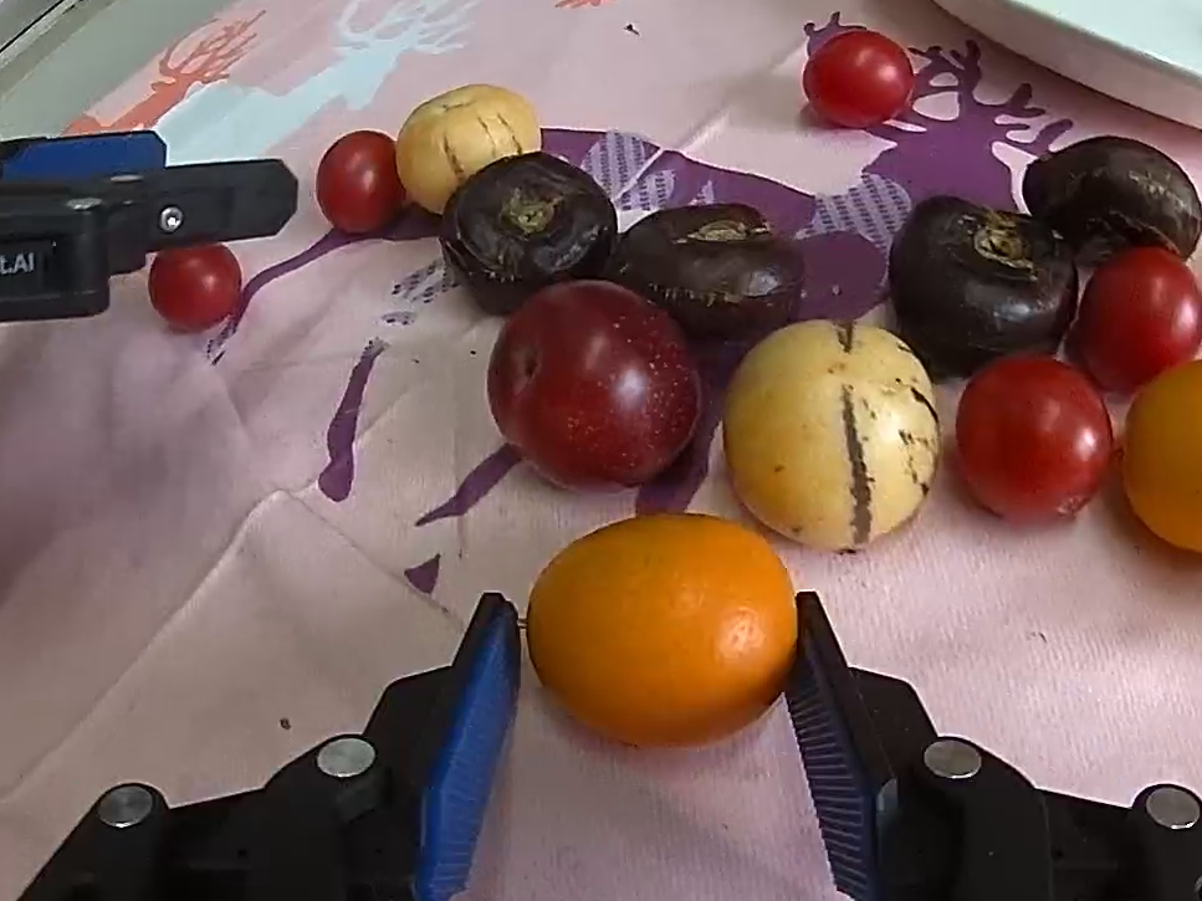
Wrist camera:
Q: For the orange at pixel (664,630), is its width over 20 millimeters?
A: Yes
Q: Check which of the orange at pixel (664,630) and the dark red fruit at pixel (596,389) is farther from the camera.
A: The dark red fruit
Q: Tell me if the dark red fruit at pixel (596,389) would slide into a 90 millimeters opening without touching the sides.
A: Yes
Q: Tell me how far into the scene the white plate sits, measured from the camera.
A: 232 millimeters
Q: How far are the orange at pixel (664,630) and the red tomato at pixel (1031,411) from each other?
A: 72 millimeters
